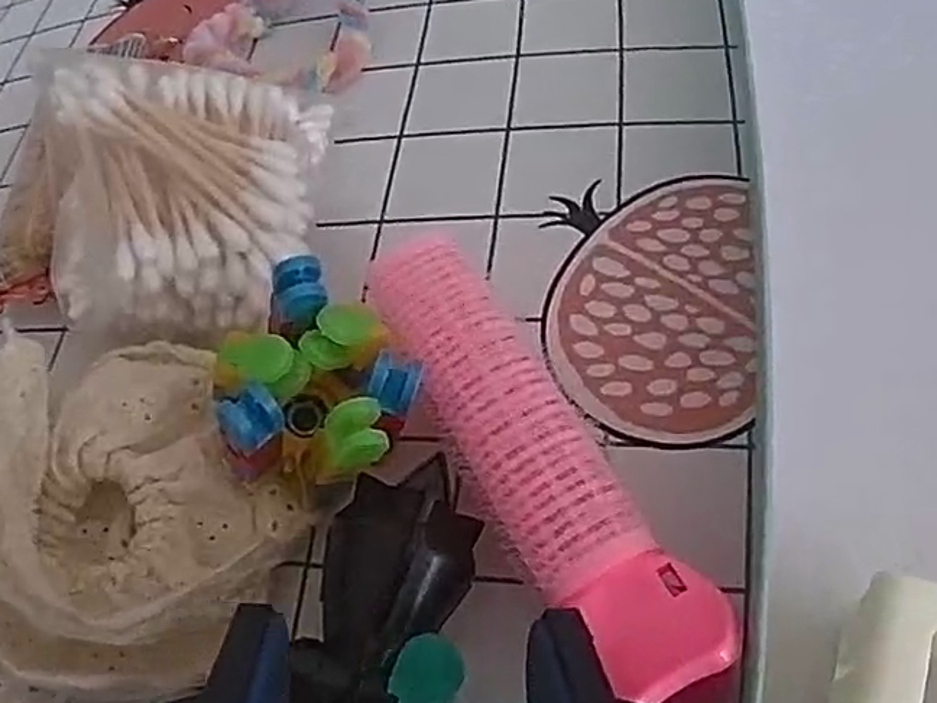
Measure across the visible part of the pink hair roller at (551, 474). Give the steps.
Actual size ≈ 2.2 cm
Endpoints: (491, 520), (595, 441)
Apparent size = √((595 − 491)² + (520 − 441)²) = 131 px
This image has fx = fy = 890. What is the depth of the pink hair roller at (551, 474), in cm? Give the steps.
Depth = focal length × actual size / apparent size = 890 × 2.2 / 131 = 14.9 cm
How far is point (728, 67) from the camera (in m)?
0.215
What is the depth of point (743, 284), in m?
0.184
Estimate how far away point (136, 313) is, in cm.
19.5
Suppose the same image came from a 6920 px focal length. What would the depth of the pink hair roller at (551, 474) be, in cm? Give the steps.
Depth = focal length × actual size / apparent size = 6920 × 2.2 / 131 = 116.2 cm
